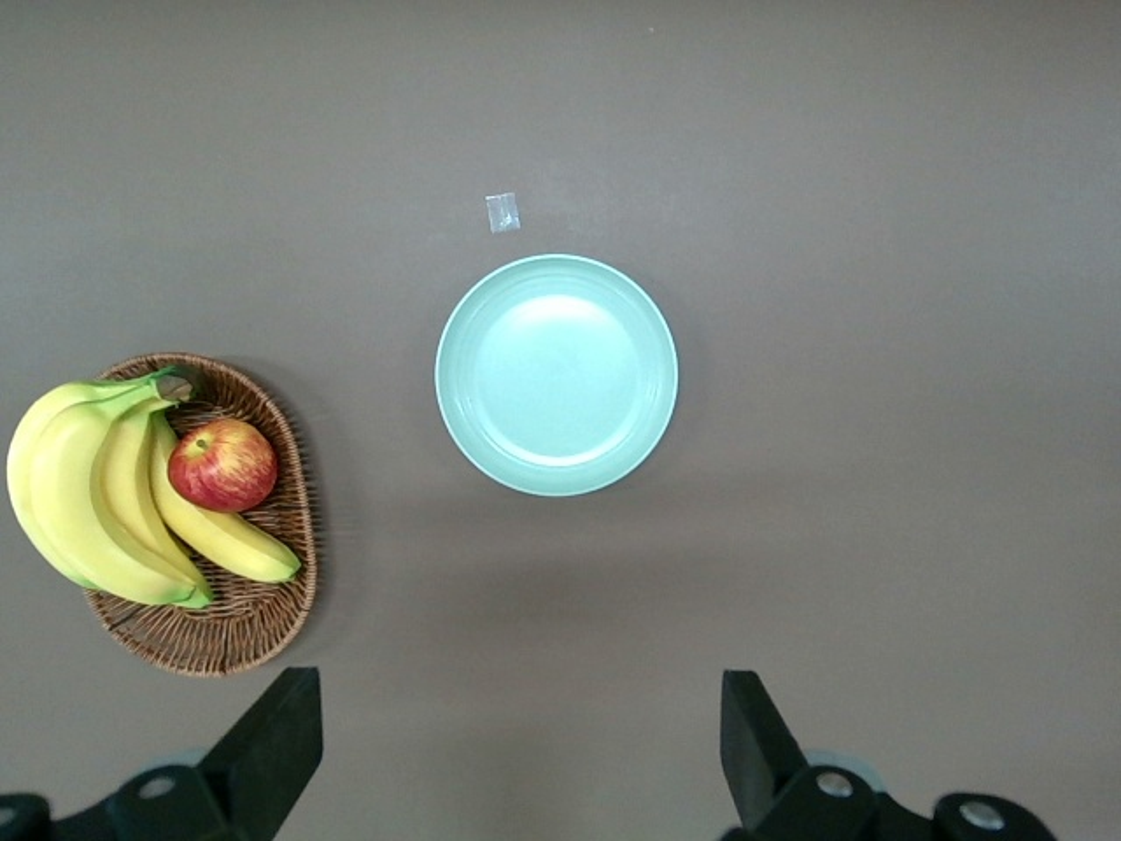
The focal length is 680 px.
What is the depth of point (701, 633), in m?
0.604
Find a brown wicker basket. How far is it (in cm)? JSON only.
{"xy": [251, 621], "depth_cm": 59.7}
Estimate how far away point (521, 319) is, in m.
0.567
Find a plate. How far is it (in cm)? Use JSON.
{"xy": [554, 358], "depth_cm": 57.1}
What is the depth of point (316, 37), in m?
0.543
